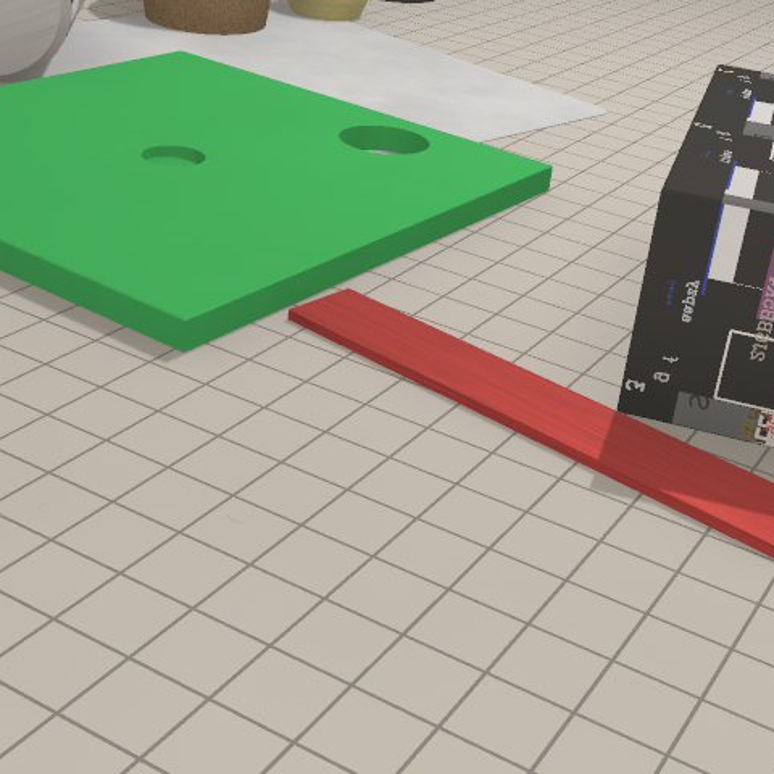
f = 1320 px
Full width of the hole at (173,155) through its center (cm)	2.4
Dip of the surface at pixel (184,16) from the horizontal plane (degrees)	82
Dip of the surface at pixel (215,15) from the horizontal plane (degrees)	83
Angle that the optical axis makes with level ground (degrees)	28
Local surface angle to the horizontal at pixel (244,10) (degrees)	84
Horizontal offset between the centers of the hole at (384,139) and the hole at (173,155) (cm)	9.3
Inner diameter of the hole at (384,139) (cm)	3.8
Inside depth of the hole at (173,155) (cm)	0.4
